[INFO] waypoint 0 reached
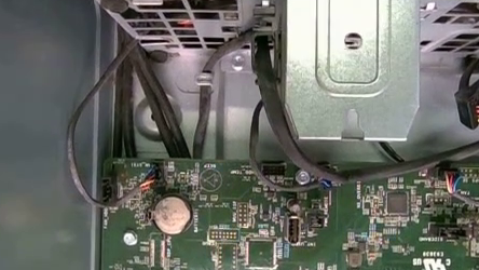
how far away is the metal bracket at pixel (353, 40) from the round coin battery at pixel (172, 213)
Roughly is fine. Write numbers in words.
One hundred thirty-one millimetres.
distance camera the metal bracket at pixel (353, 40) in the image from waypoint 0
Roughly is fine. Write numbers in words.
One hundred fifty-four millimetres.
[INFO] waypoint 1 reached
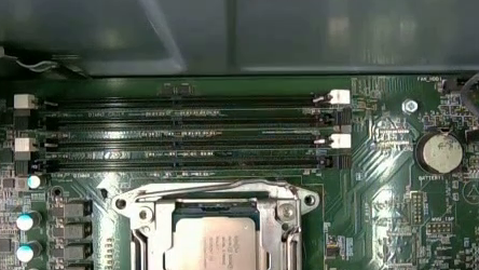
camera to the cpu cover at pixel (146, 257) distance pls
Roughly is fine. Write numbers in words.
Two hundred seven millimetres.
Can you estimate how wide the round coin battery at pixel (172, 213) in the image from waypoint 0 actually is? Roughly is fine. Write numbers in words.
Twenty-two millimetres.
